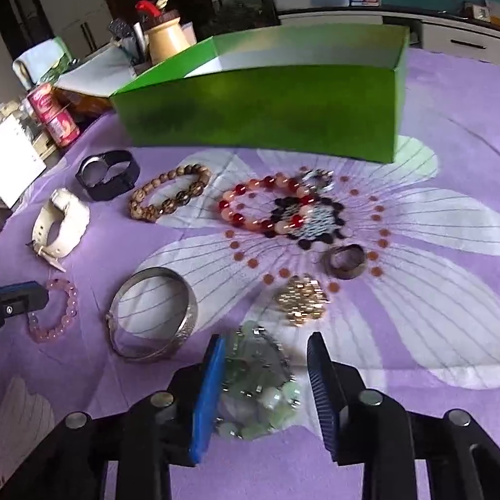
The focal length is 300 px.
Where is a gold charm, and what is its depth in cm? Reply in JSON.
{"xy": [303, 299], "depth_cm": 13.4}
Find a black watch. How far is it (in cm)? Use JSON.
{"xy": [91, 172], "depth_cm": 26.2}
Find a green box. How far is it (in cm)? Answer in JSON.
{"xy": [325, 88], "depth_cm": 17.0}
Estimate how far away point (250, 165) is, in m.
0.228
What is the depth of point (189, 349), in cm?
14.4
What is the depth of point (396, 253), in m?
0.153
